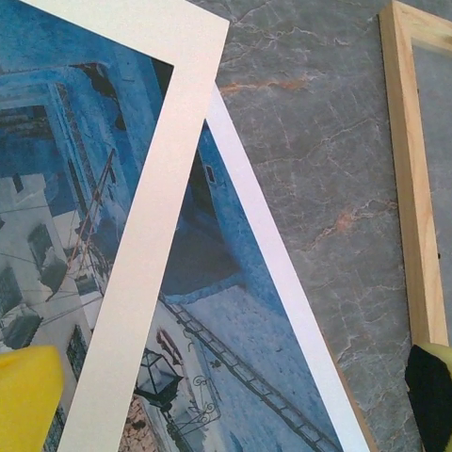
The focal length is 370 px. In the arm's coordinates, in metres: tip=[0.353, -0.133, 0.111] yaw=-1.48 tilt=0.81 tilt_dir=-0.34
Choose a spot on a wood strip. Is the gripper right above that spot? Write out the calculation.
Wood strip: pixel (419, 247)
Where the gripper would land: (156, 347)
Gap right in the image: about 0.165 m
Gap up in the image: about 0.058 m
Image right, in the arm's axes = (cos(yaw), sin(yaw)) = (cos(-1.48), sin(-1.48)) = (0.091, -0.996)
Image up, in the arm's axes = (-sin(yaw), cos(yaw)) = (0.996, 0.091)
Move = gap right * image right + gap up * image up = 0.165 * (0.091, -0.996) + 0.058 * (0.996, 0.091) = (0.073, -0.159) m
New position = tip + move = (0.353, -0.133) + (0.073, -0.159) = (0.426, -0.292) m
Length of the move = sqrt(0.073^2 + (-0.159)^2) = 0.175 m
Lined up (within 0.02 m)? 0.175 >= 0.02, so no
